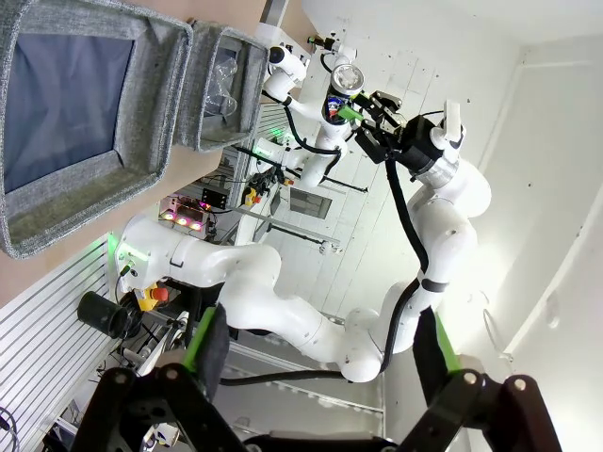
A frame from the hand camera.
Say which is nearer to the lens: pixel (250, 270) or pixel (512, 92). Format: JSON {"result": "pixel (250, 270)"}
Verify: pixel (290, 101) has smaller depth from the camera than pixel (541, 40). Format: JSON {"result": true}
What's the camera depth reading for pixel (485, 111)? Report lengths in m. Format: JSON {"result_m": 3.1}
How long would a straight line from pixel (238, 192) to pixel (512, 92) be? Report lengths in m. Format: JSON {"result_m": 3.0}
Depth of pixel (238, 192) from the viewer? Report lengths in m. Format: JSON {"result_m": 1.9}
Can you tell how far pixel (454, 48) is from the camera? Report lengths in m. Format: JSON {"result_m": 2.9}
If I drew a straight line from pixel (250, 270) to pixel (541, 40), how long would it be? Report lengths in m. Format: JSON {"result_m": 3.3}
